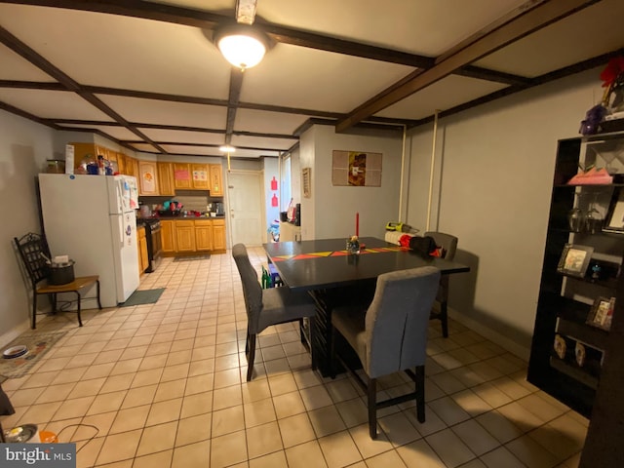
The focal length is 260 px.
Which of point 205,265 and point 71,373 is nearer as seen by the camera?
point 71,373

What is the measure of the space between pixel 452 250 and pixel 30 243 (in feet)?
14.6

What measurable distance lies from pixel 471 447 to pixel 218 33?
274cm

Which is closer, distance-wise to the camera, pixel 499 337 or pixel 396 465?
pixel 396 465

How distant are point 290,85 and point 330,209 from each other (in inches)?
63.9

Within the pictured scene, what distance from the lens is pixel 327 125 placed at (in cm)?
330

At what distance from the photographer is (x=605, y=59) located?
167cm

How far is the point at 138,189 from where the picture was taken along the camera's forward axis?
18.0 ft

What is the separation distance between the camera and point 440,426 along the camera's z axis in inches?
63.1

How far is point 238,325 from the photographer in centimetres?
285

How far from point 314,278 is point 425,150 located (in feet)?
8.58

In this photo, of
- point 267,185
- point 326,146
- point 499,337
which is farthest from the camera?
point 267,185

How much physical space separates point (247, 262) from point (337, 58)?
1565 millimetres

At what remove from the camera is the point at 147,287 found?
158 inches

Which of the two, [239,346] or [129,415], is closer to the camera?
[129,415]

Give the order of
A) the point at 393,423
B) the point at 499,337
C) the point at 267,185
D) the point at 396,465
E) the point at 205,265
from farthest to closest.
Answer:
the point at 267,185 → the point at 205,265 → the point at 499,337 → the point at 393,423 → the point at 396,465

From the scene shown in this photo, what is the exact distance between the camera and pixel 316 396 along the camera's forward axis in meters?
1.84

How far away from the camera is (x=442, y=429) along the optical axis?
5.19ft

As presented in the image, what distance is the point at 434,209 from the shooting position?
10.4 ft

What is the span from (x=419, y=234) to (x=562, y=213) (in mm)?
1677

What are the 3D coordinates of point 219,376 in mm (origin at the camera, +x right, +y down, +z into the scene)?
(-733, 1137, 2049)

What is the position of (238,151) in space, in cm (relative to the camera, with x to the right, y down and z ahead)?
(-155, -173, 542)

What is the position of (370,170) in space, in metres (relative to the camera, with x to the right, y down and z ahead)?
(0.81, -0.89, 3.59)
